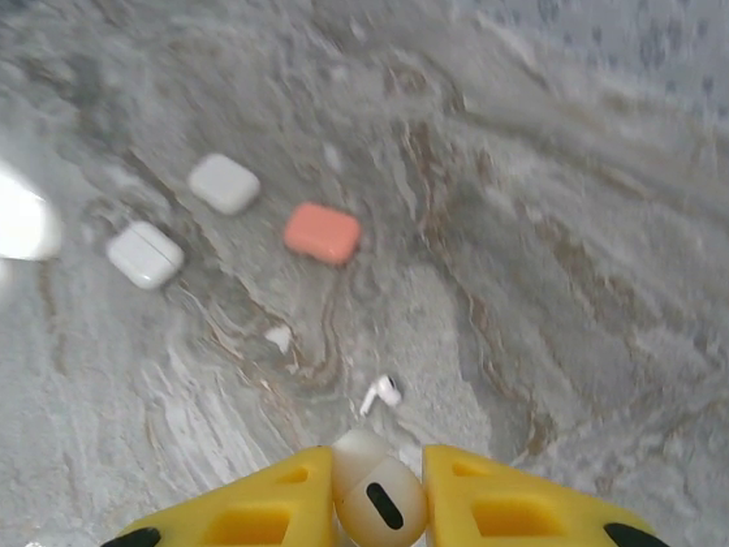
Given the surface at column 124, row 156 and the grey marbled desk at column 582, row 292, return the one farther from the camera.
surface at column 124, row 156

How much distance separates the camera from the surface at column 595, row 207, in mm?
431

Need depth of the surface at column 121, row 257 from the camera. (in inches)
16

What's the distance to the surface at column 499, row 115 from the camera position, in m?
0.49

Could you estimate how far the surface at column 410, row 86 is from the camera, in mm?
511

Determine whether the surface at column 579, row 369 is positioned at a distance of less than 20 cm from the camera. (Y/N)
N

